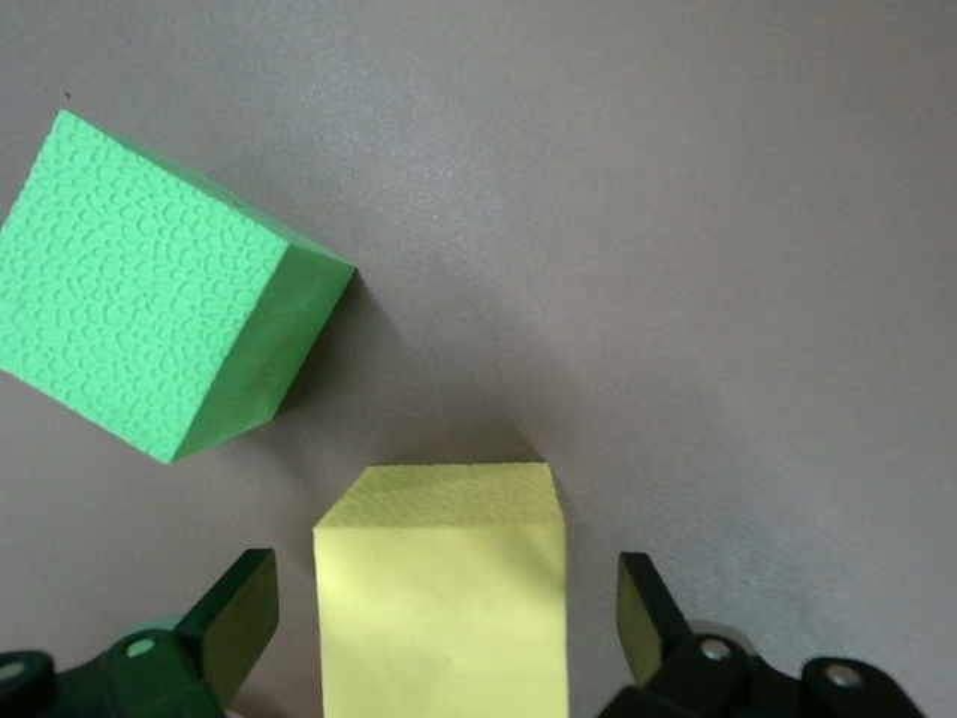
Q: If the neighbour cube seen at column 151, row 299 and the matte yellow cube seen at column 444, row 591 swapped places, which one would move leftward in the picture, the matte yellow cube seen at column 444, row 591 or the neighbour cube seen at column 151, row 299?
[A] the matte yellow cube [B] the neighbour cube
A: [A] the matte yellow cube
Q: Which way, right or left, would the neighbour cube seen at column 151, row 299 travel in the picture if someone kicked it straight away from the matte yellow cube seen at column 444, row 591?
[A] left [B] right
A: [A] left
